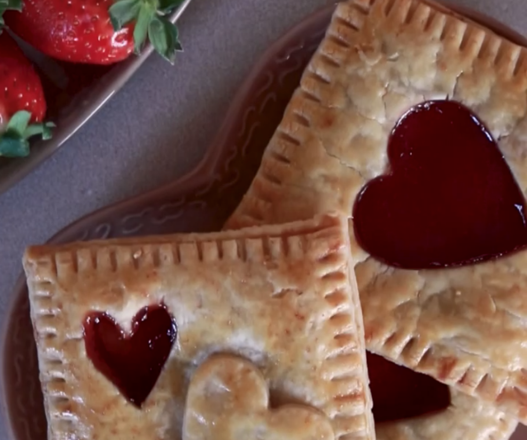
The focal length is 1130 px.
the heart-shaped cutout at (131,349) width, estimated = 2.5 cm
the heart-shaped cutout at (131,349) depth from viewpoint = 31.4 cm
